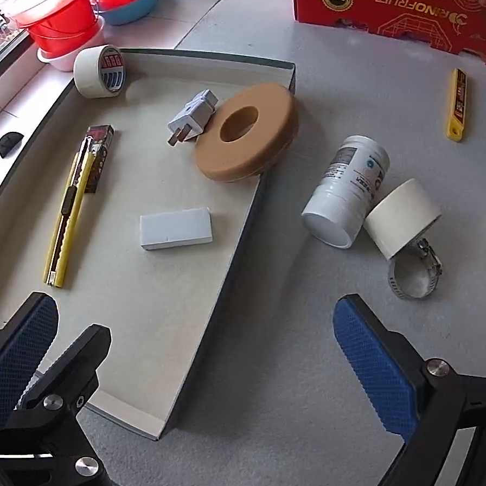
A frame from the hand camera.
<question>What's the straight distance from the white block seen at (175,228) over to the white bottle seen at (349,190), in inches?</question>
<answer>Straight line: 5 in.</answer>
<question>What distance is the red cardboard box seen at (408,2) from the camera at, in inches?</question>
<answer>The camera is 10 in from the red cardboard box seen at (408,2).</answer>
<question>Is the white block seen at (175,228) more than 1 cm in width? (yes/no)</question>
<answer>yes</answer>
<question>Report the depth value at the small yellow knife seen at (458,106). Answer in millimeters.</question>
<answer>Maybe 229 mm.</answer>
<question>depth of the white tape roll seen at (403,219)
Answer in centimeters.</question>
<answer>The camera is 17 cm from the white tape roll seen at (403,219).</answer>
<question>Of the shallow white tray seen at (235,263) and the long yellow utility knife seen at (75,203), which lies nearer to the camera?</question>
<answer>the shallow white tray</answer>
